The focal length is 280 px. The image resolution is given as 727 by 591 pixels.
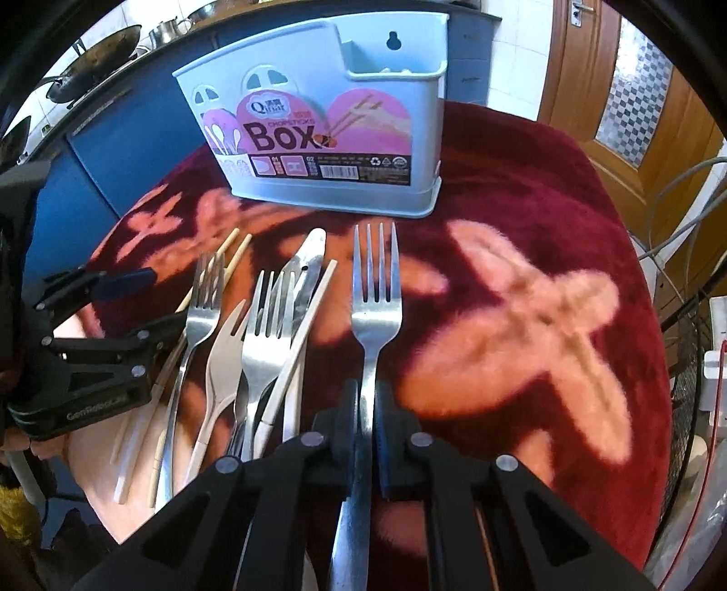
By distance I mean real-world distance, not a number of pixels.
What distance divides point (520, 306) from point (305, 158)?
6.48 inches

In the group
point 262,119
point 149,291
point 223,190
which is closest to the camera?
point 262,119

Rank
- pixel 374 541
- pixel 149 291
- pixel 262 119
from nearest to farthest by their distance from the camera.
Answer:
pixel 374 541 < pixel 262 119 < pixel 149 291

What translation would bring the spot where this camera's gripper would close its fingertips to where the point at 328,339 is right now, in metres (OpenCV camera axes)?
(-0.019, -0.025, 0.008)

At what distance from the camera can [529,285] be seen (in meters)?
0.146

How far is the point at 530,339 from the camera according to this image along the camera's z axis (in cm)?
12.7

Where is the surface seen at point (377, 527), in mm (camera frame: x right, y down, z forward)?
(5, 89, 93)

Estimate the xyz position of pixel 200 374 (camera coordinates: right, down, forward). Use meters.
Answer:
(-0.092, 0.032, 0.134)

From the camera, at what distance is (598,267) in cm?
15.2

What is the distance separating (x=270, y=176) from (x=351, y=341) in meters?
0.148

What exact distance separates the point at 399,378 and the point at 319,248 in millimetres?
85

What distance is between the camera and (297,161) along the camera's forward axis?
0.168 m

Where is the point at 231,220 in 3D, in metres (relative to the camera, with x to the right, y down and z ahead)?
(-0.107, -0.078, 0.199)

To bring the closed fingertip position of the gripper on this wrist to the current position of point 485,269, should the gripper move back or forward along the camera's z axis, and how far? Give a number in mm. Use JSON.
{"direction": "forward", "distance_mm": 24}

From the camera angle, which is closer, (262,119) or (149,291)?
(262,119)

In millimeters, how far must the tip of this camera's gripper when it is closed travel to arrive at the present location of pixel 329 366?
22

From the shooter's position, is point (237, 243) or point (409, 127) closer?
point (409, 127)

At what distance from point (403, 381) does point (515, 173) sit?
22.5 cm

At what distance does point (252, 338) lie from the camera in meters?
0.129

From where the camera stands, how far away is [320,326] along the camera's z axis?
0.142 metres

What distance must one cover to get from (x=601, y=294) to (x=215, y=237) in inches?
11.31

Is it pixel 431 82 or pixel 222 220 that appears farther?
pixel 222 220

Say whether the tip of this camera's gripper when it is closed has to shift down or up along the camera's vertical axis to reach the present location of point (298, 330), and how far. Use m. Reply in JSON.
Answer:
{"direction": "up", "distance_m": 0.029}

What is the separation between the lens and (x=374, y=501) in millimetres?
99

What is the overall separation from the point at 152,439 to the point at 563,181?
0.400 metres

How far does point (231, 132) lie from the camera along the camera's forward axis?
0.155 m

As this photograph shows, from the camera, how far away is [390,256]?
0.161 meters
